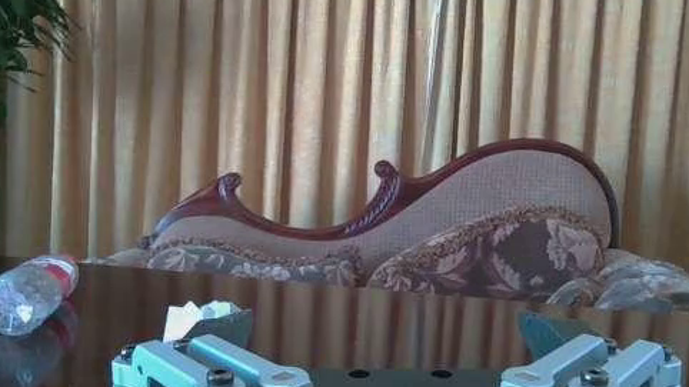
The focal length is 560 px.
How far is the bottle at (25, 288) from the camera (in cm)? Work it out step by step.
True size ≈ 6.3 cm
Opposite edges: (15, 267), (42, 322)
Apparent size = √((42 − 15)² + (322 − 267)²) = 61 px
Distance = focal length × true size / apparent size = 560 × 6.3 / 61 = 57.8 cm
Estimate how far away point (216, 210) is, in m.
2.041
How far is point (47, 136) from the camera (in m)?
2.687
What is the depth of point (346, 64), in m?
2.509
